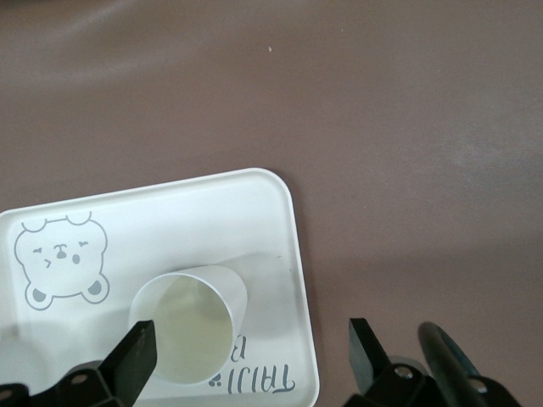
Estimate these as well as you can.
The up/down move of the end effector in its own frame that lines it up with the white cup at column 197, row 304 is 4.6cm down.
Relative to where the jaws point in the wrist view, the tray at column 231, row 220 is 3.0cm up.
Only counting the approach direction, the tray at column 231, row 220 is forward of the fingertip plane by 13.8cm.
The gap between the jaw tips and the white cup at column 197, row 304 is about 14.9cm.
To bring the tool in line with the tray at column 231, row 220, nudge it left.
